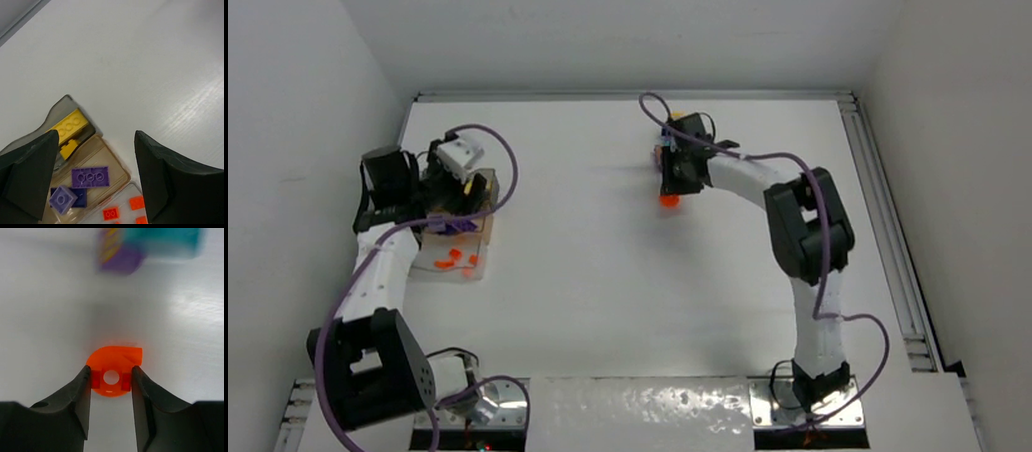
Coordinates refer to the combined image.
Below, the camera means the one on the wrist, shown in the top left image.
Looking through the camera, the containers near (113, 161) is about 31.3 cm away.
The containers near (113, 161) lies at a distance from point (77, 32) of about 27.8 cm.
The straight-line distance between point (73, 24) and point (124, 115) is 23.7 cm.
